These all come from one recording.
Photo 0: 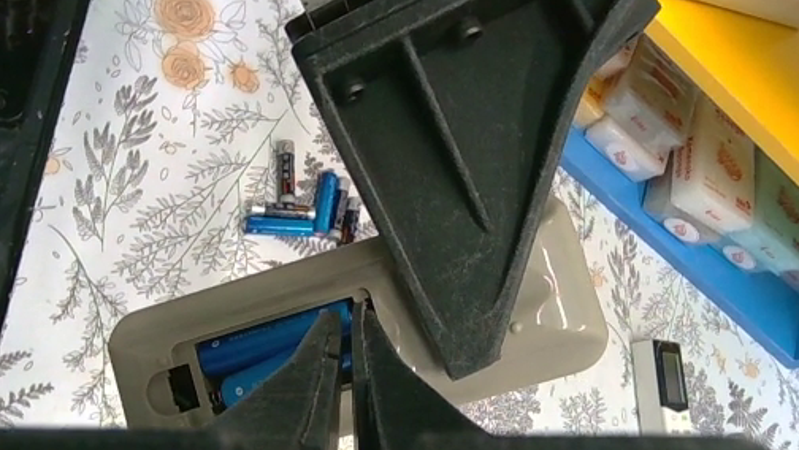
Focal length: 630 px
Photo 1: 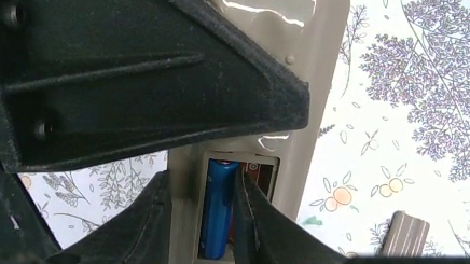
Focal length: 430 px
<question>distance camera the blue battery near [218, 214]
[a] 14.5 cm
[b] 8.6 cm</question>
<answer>[a]</answer>
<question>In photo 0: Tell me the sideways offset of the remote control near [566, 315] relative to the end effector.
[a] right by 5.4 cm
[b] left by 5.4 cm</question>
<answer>[a]</answer>
